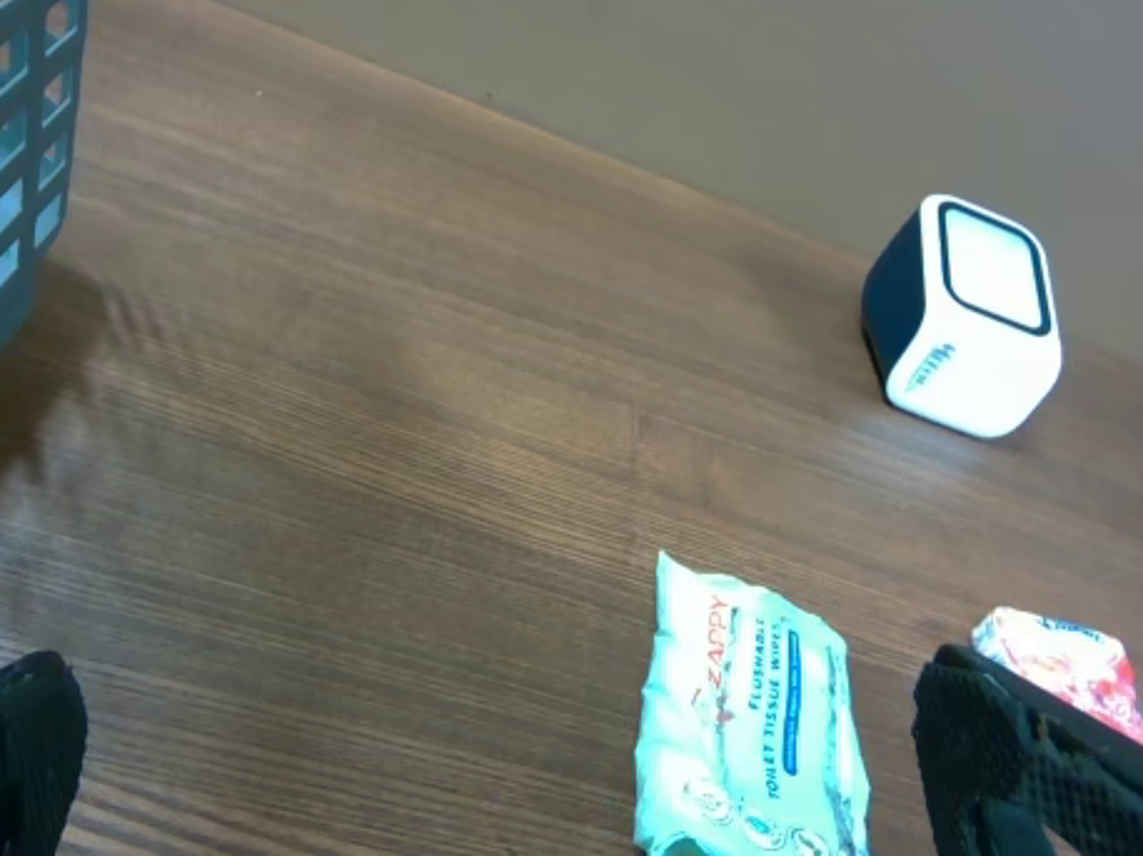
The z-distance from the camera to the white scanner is 0.44 metres.
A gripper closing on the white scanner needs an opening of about 0.12 metres.
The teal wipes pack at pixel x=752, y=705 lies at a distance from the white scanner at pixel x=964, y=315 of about 0.29 metres.
